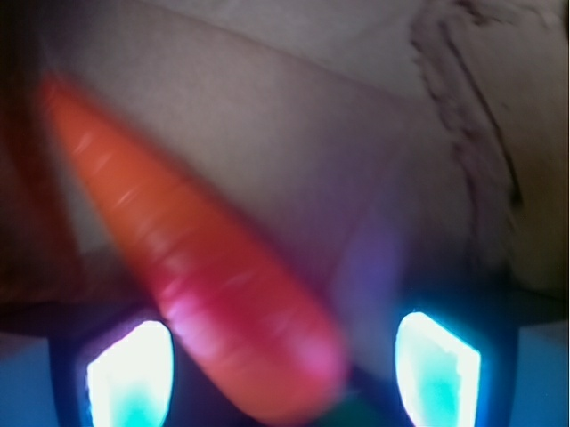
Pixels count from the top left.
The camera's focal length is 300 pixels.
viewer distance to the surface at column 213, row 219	0.070m
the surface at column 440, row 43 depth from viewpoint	0.054m
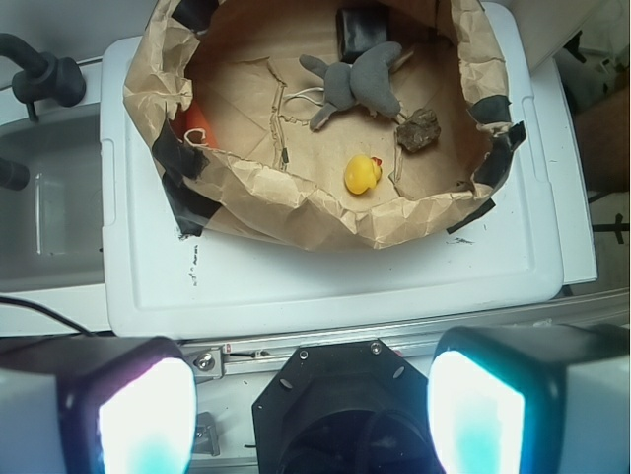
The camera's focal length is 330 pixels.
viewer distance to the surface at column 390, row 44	0.257m
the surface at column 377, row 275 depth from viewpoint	0.282m
